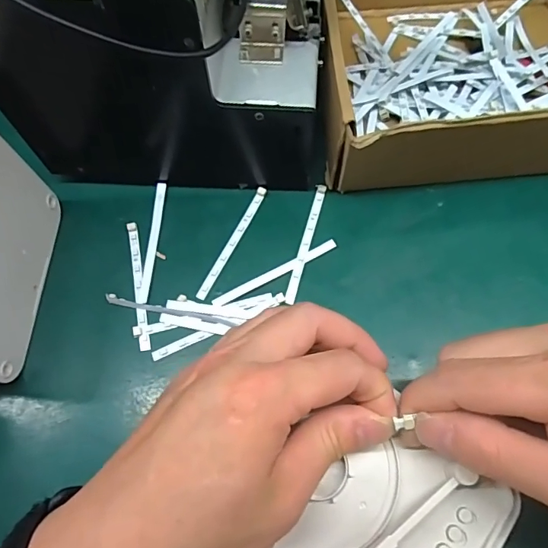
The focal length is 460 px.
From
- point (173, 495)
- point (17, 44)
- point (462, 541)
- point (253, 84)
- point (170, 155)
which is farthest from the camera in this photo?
point (170, 155)

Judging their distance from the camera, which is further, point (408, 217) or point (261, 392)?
point (408, 217)

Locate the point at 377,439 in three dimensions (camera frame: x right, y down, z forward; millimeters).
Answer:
(45, 72, 199)

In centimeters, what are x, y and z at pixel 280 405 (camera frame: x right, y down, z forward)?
(0.2, 4.9, 16.9)

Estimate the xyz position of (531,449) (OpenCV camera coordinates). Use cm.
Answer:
(9.8, 6.7, 17.3)

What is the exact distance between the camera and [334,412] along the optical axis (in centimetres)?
19.6

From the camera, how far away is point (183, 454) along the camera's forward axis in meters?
0.158

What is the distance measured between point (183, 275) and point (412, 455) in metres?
0.172

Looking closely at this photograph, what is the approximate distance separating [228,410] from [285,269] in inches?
5.68

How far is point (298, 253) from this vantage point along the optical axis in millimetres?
300

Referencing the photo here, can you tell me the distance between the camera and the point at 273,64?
0.259m

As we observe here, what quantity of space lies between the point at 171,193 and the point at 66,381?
14.1cm

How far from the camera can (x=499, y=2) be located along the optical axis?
379mm

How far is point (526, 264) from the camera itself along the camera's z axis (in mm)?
295

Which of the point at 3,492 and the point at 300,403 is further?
the point at 3,492

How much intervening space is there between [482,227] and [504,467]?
17.4 cm

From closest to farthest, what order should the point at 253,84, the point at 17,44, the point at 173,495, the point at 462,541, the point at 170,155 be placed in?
the point at 173,495
the point at 462,541
the point at 253,84
the point at 17,44
the point at 170,155

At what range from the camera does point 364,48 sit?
35.6cm

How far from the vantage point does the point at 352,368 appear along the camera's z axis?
188 millimetres

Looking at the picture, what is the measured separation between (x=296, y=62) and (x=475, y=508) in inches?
9.63

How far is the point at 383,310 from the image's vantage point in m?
0.282

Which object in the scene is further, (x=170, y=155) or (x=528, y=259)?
(x=170, y=155)

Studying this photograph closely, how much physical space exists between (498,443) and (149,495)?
5.19 inches
